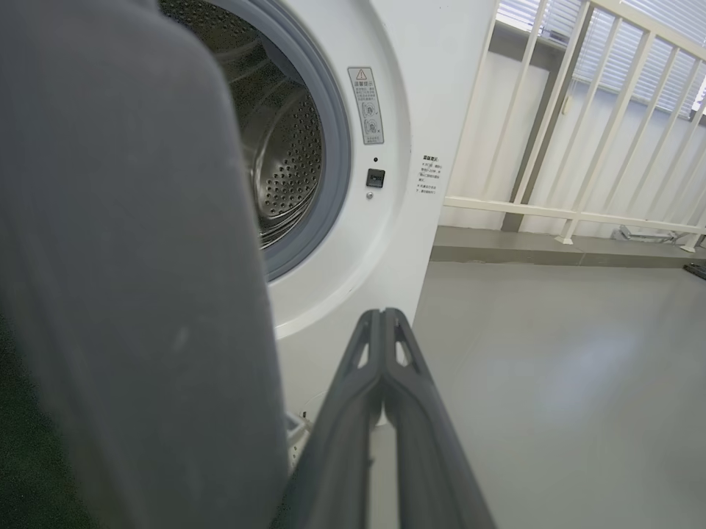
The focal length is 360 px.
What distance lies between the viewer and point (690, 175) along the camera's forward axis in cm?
162.1

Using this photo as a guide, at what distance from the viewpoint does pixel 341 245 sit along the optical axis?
1.559 ft

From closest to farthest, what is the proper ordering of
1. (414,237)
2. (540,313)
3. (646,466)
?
1. (414,237)
2. (646,466)
3. (540,313)

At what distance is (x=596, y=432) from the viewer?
0.71 meters

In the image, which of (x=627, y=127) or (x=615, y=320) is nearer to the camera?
(x=615, y=320)

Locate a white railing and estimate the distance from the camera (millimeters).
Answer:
(620, 147), 1478 millimeters

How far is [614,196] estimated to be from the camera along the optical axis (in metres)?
1.60

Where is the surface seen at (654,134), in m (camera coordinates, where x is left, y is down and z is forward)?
(-1.384, -0.601, 1.488)

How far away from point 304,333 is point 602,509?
58.4cm

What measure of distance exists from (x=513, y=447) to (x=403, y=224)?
0.51m

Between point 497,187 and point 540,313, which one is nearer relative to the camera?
point 540,313

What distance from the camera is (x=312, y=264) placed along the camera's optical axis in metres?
0.48

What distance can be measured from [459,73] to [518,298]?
3.297ft

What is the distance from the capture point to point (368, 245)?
48.3 cm

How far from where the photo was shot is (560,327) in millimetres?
1090

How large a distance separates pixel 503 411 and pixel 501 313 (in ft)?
1.43

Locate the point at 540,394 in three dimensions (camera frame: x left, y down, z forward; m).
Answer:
(-0.435, 0.306, 0.805)

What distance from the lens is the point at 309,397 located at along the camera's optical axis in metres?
0.56
